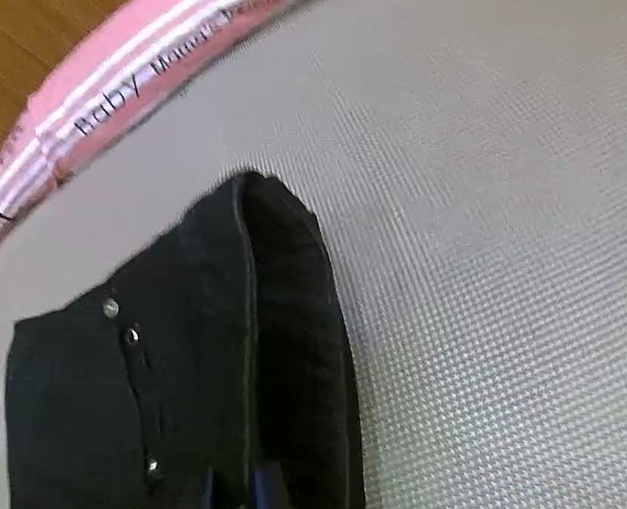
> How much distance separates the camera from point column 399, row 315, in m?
0.200 m.
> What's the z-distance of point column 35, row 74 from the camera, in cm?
57.9 cm.
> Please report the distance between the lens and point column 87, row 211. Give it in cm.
43.6 cm.
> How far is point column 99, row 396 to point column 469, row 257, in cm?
19.6 cm.
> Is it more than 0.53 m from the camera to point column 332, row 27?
No.
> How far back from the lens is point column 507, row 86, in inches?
9.5 in.
